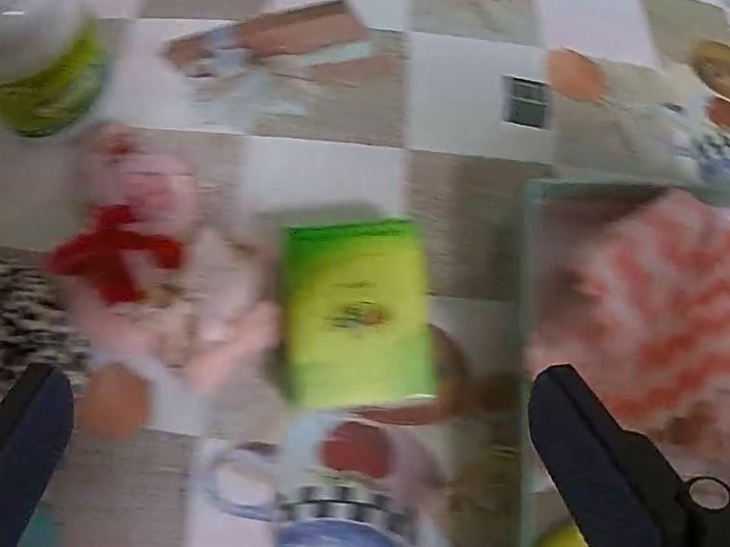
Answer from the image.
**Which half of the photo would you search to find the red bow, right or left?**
left

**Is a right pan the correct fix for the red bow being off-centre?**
no

